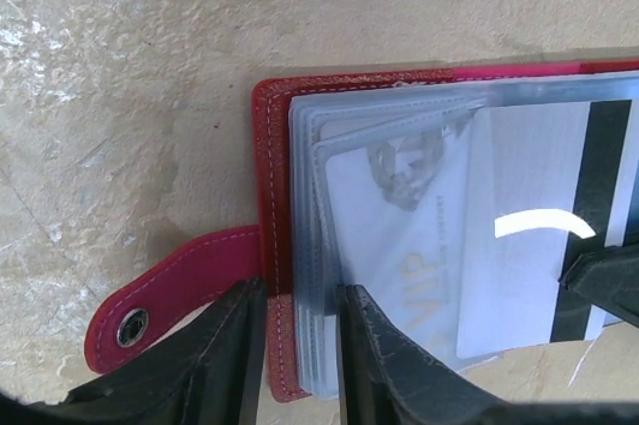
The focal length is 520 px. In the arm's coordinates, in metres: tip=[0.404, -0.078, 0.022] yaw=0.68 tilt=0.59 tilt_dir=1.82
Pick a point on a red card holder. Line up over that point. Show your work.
Red card holder: pixel (232, 255)
Spot straight below the gripper: (295, 283)
Offset right in the image ~ -0.018 m
Offset up in the image ~ 0.011 m
Image right, in the arm's axes = (cos(yaw), sin(yaw)) = (cos(0.68), sin(0.68)) = (0.778, 0.629)
Image up, in the arm's axes = (-sin(yaw), cos(yaw)) = (-0.629, 0.778)
Move = offset right * image right + offset up * image up = -0.018 * (0.778, 0.629) + 0.011 * (-0.629, 0.778) = (-0.021, -0.003) m
New position = tip + move = (0.404, -0.078) + (-0.021, -0.003) = (0.383, -0.081) m
Distance to move = sqrt((-0.021)**2 + (-0.003)**2) = 0.021 m
Lined up already (within 0.02 m)? 0.021 >= 0.02, so no
